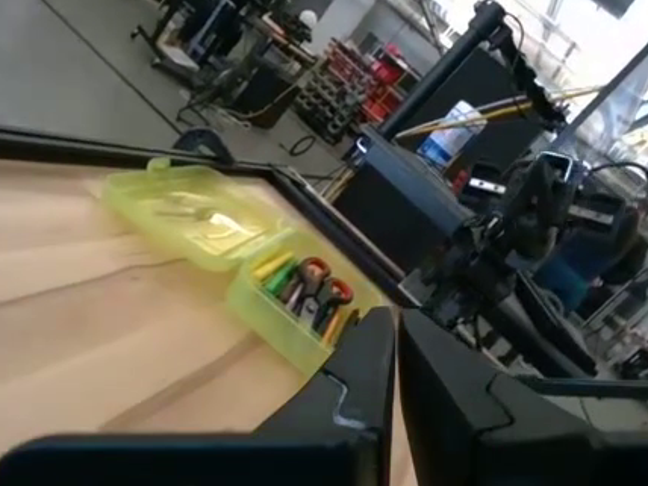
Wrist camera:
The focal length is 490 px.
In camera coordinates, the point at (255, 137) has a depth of 3.2 metres.
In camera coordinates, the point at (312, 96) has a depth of 4.0 metres.
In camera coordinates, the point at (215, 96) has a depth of 3.4 metres.
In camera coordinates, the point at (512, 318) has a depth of 0.8 metres.
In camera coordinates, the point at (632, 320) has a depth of 3.4 metres.
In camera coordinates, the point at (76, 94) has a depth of 2.3 metres.
